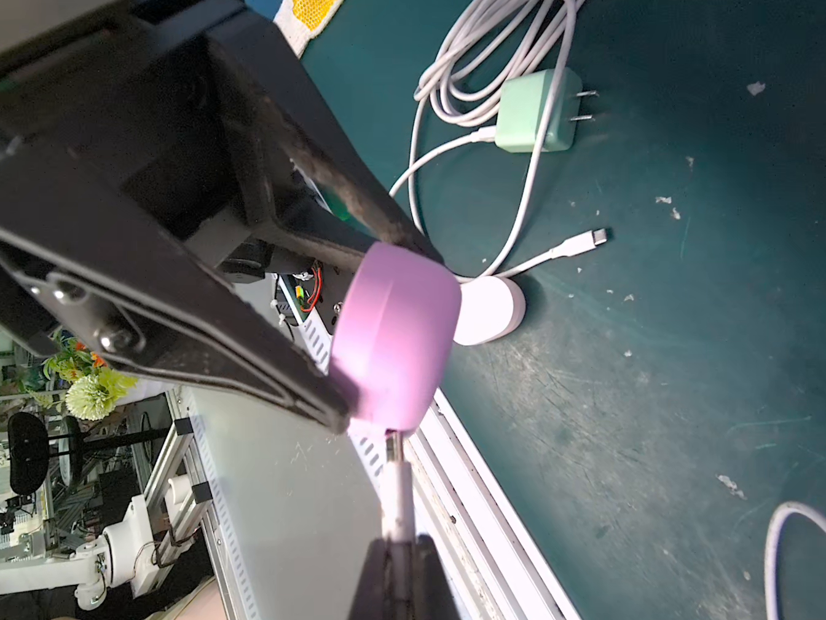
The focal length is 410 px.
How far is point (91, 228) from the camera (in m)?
0.077
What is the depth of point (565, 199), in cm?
27.4
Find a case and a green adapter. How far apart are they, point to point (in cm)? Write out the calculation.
Case: pixel (396, 331), depth: about 8.7 cm
Green adapter: pixel (536, 114), depth: about 26.1 cm
Difference in the image plane: about 15.5 cm
Depth difference = 26.1 - 8.7 = 17.4 cm
Distance = sqrt(difference in the image plane^2 + depth difference^2) = sqrt(15.5^2 + 17.4^2) = 23.3 cm
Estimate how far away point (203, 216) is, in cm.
12.9
